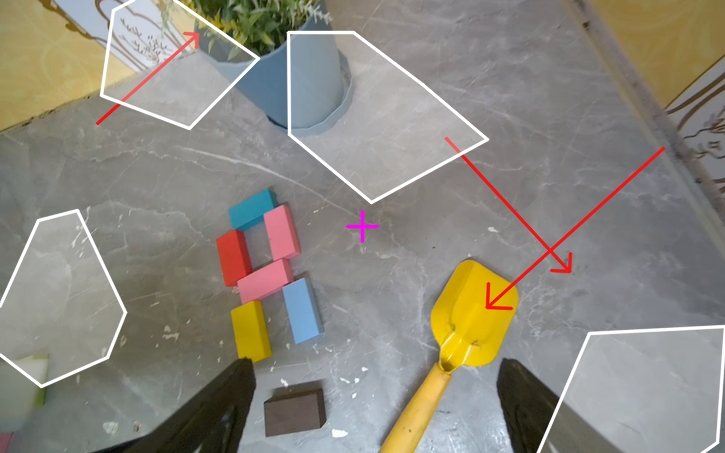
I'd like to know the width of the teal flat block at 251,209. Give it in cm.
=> 3.4
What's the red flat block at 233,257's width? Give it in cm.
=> 3.4
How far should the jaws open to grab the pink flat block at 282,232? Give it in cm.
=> 3.5
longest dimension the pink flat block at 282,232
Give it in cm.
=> 6.3
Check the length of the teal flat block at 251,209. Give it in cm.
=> 6.5
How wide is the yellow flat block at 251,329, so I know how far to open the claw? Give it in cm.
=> 3.6
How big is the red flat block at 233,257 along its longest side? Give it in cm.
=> 5.8
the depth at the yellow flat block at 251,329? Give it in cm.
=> 28.7
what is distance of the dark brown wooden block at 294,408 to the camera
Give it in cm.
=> 25.9
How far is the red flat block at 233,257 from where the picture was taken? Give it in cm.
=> 31.4
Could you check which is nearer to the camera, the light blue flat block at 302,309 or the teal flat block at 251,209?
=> light blue flat block
